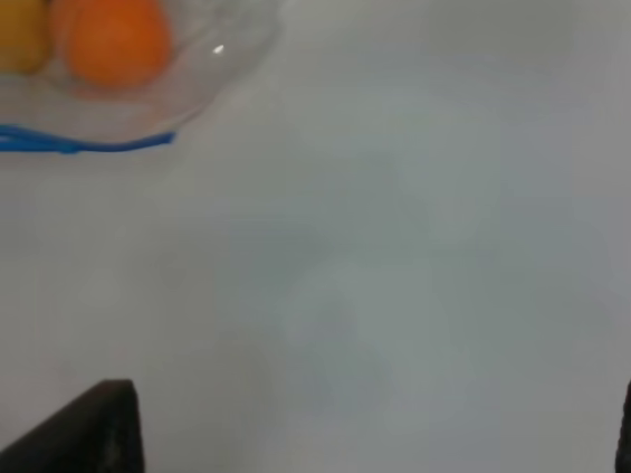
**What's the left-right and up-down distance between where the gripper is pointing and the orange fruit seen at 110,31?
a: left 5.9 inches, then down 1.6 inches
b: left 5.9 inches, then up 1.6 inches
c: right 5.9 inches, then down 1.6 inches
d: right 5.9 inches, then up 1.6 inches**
b: left 5.9 inches, then up 1.6 inches

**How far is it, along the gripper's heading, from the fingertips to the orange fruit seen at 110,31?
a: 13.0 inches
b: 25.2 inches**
a: 13.0 inches

